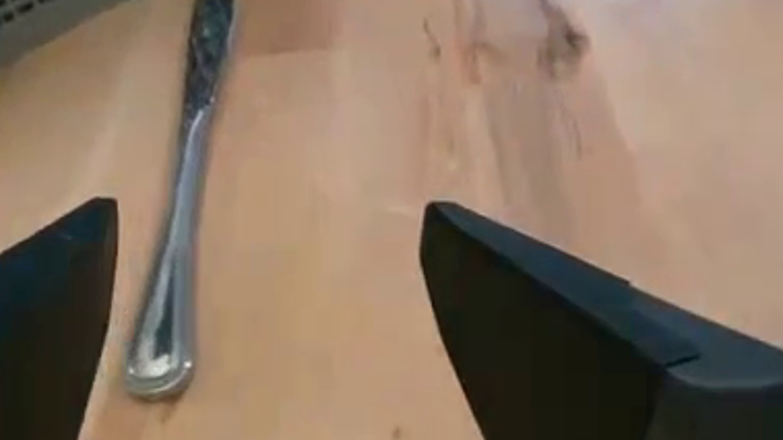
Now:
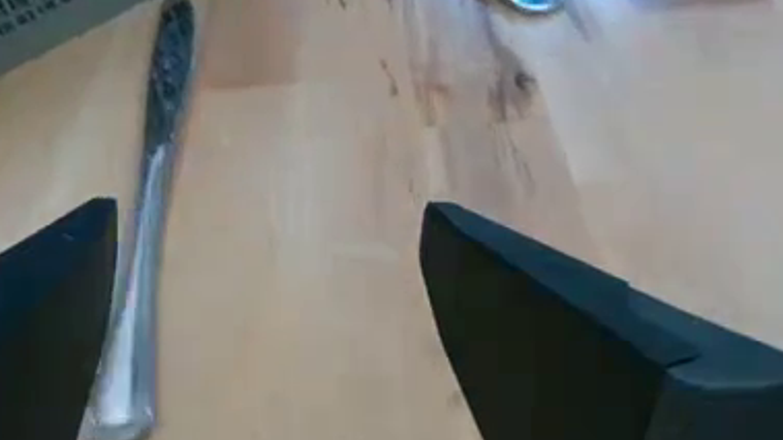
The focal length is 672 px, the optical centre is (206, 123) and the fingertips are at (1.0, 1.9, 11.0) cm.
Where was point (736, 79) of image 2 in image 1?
out of view
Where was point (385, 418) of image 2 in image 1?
[426, 376]
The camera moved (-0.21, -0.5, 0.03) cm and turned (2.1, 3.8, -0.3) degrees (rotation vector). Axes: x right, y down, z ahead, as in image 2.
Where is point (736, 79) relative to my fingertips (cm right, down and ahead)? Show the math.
In image 1: out of view, so can't triangulate
Estimated depth ≈ 22.8 cm
Right of the camera ≈ 18.2 cm
Down from the camera ≈ -1.5 cm
Offset = (right, down, depth) − fingertips = (18.2, -1.5, 22.8) − (1.0, 1.9, 11.0) = (17.2, -3.4, 11.8) cm
Between the fingers? no
